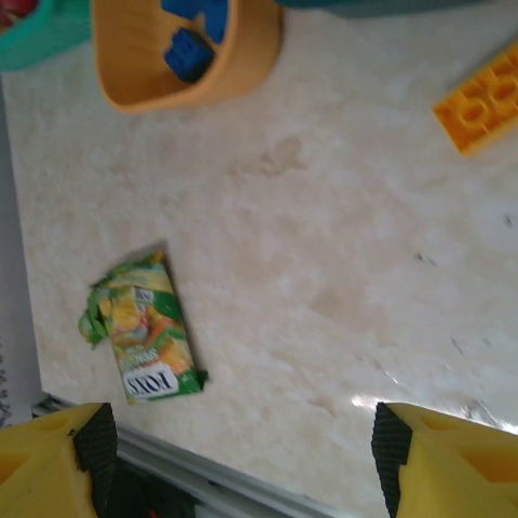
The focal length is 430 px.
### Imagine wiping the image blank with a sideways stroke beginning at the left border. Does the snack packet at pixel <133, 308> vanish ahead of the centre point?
yes

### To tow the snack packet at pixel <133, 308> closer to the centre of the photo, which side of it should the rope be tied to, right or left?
right

